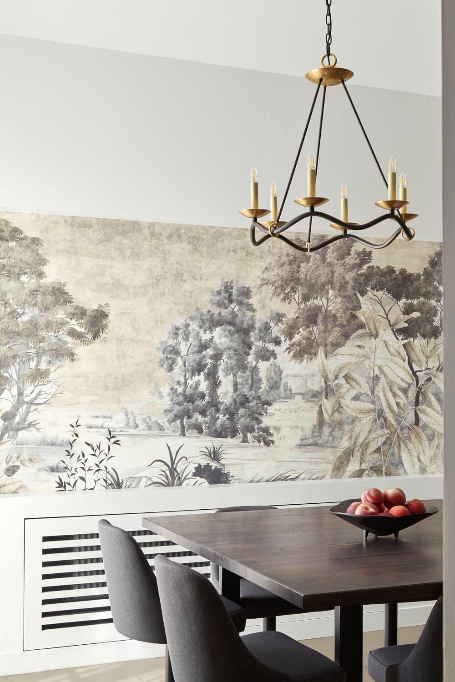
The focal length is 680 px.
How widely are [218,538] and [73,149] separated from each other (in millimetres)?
2317

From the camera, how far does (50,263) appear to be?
360 centimetres

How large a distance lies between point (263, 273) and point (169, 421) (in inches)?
40.5

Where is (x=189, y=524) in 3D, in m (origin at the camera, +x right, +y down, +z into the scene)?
(-0.15, 0.71, 2.62)

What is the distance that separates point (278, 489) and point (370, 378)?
92cm

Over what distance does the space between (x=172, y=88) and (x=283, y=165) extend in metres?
0.78

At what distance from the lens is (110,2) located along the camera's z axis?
3303 millimetres

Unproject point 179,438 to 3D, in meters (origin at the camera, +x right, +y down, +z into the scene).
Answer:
(-0.27, 0.55, 3.80)

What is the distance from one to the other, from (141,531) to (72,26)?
2.69 meters

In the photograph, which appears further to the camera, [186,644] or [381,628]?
[381,628]

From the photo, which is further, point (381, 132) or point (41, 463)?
point (381, 132)

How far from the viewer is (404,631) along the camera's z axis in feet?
13.0

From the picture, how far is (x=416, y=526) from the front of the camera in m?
2.68

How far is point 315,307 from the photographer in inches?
162

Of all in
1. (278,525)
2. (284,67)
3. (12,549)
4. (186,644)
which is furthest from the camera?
(284,67)

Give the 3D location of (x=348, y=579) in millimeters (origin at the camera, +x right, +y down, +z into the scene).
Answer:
(319, 630, 1785)

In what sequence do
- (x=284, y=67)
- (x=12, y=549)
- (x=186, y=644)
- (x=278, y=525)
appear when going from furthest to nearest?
(x=284, y=67) → (x=12, y=549) → (x=278, y=525) → (x=186, y=644)

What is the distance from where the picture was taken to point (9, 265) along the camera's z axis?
353 centimetres

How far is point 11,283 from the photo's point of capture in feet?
11.6

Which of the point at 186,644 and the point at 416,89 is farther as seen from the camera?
the point at 416,89

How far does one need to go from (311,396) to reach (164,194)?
1.48 metres

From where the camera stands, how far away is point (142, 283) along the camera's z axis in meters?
3.78

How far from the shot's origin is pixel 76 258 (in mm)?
3656
